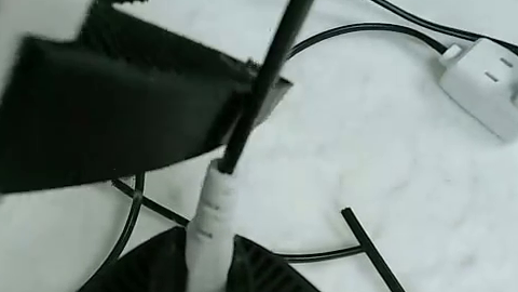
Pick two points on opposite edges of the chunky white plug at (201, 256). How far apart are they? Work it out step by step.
Actual size ≈ 1.2 cm
Endpoints: (185, 253), (232, 262)
Size in the image = sqrt((232 - 185)^2 + (262 - 253)^2) = 48 px
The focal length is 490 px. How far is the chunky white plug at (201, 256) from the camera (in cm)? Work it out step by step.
Distance = focal length * actual size / size in the image = 490 * 1.2 / 48 = 12.2 cm
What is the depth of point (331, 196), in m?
0.230
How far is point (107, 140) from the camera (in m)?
0.072
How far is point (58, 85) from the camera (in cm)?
6.1
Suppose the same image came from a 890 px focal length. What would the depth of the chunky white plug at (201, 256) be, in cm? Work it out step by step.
Distance = focal length * actual size / size in the image = 890 * 1.2 / 48 = 22.2 cm
